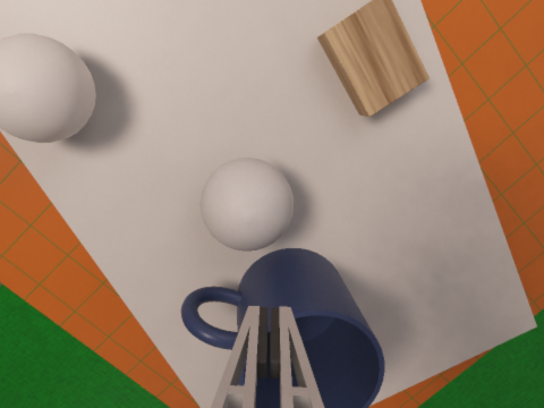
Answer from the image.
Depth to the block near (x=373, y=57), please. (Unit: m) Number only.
0.231

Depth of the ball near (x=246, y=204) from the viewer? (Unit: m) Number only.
0.212

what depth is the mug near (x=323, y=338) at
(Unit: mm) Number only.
293

